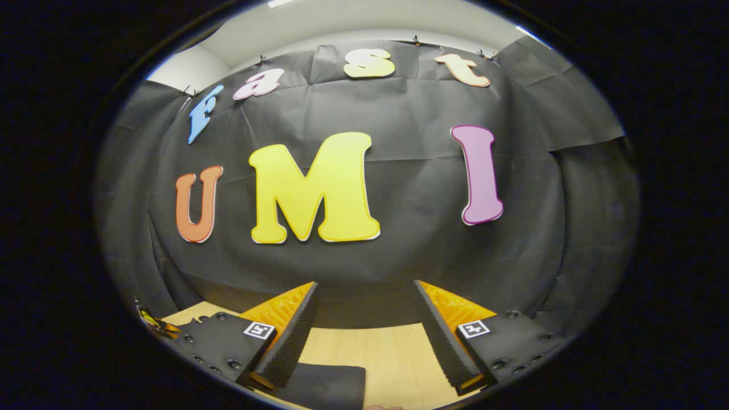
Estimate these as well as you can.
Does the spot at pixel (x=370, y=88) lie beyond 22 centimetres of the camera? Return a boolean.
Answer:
True
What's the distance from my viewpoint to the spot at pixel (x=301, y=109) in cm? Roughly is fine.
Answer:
49 centimetres.
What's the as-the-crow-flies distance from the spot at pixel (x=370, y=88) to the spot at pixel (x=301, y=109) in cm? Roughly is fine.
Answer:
25 centimetres.
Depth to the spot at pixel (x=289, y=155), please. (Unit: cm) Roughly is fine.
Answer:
47 centimetres.
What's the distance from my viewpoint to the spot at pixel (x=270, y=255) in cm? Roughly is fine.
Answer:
46 centimetres.
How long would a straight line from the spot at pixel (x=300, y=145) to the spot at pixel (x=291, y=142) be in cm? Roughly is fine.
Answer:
3 centimetres.
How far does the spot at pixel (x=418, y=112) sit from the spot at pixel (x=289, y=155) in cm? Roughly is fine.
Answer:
42 centimetres.
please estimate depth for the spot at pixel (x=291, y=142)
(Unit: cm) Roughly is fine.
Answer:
47 centimetres.
